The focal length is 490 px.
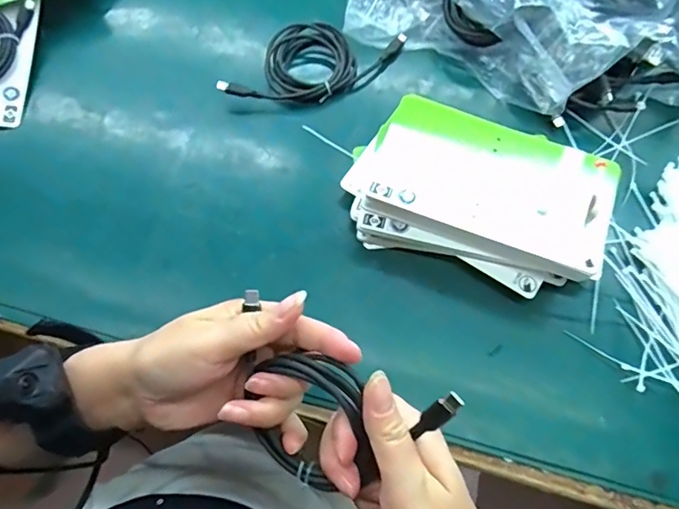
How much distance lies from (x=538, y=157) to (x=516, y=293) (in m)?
0.110

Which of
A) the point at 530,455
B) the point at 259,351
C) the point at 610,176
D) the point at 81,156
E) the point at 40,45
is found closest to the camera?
the point at 259,351

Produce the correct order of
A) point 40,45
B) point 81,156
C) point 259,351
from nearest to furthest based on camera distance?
point 259,351 → point 81,156 → point 40,45

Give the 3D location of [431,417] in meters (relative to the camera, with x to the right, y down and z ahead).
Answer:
(0.046, 0.082, 0.245)

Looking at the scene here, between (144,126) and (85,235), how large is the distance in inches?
4.40

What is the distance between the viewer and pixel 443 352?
38.2 cm

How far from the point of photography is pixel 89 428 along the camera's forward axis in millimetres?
290

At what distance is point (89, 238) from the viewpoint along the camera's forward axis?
0.395 meters

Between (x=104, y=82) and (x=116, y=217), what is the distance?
0.141 meters

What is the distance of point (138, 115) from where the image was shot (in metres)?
0.440

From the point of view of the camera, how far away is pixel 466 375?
37.3cm

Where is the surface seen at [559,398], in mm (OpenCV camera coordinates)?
(162, 107, 360)

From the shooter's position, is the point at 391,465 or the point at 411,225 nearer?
the point at 391,465

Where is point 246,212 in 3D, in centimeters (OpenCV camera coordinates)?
(-7.8, -3.5, 40.8)

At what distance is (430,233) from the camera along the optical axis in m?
0.388

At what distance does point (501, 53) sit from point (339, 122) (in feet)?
0.582

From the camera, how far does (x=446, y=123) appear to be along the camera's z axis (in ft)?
1.301

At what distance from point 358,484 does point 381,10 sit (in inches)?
17.19

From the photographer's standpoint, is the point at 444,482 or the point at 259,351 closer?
the point at 444,482

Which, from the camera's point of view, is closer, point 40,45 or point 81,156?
point 81,156

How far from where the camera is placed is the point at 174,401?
0.905ft

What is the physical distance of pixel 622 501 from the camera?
0.339 meters

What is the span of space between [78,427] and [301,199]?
0.233m
